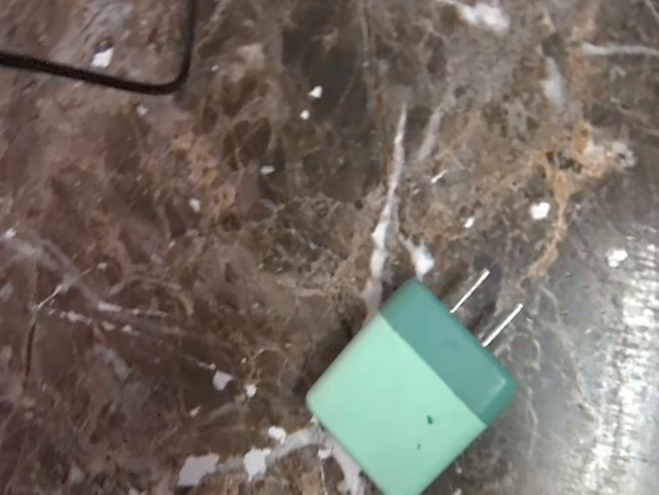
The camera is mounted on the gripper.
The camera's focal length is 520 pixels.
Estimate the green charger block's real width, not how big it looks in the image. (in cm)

That'd be about 4.4 centimetres.

